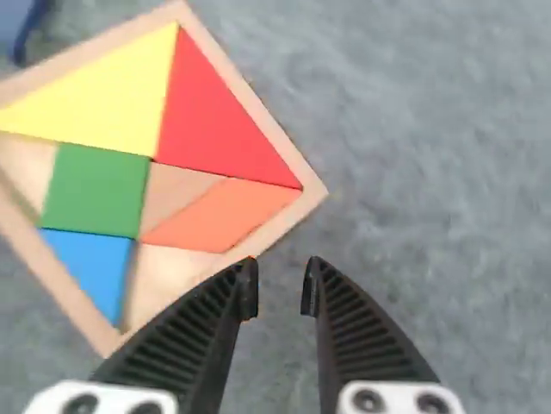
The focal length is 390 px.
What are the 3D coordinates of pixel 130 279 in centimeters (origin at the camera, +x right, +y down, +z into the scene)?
(-5.9, 3.2, 16.4)

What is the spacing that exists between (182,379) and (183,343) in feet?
0.037

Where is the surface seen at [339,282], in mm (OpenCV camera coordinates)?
(20, 23, 115)

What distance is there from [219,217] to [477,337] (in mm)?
152

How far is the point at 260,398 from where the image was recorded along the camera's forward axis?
0.562 ft

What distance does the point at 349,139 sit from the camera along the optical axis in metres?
0.211

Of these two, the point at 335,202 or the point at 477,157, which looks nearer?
the point at 335,202

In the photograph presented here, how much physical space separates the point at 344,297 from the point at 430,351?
121mm

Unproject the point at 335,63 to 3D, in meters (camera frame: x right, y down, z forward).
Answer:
(0.035, -0.077, 0.218)

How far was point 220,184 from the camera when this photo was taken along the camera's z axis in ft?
0.585

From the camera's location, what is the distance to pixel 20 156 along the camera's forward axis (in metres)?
0.163

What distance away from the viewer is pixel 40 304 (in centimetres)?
15.6

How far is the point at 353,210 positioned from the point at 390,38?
108 millimetres

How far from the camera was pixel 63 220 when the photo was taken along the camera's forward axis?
0.522 feet

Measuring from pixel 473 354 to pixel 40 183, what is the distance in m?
0.223

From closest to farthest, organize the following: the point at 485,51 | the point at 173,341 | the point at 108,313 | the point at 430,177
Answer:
the point at 173,341
the point at 108,313
the point at 430,177
the point at 485,51

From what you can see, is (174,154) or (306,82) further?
(306,82)

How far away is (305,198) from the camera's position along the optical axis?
0.616 ft

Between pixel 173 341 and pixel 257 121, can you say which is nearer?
pixel 173 341

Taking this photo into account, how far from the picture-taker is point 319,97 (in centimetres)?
21.1

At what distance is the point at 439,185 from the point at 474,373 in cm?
10.0

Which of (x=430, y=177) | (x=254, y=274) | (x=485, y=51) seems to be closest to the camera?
(x=254, y=274)

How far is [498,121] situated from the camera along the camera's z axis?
242 millimetres
